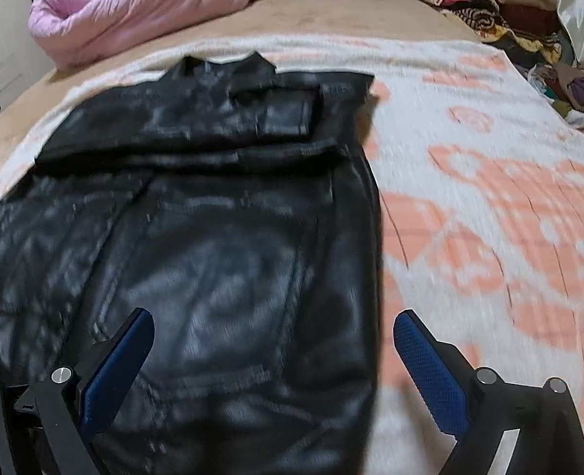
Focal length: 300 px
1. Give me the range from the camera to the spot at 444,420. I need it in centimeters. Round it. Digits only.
7
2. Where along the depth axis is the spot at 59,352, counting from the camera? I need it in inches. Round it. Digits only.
6
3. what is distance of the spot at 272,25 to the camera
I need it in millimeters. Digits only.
686
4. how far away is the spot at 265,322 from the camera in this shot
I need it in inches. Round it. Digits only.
6
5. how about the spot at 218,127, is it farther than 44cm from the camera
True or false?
false
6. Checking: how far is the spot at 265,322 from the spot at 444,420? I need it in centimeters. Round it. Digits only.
11
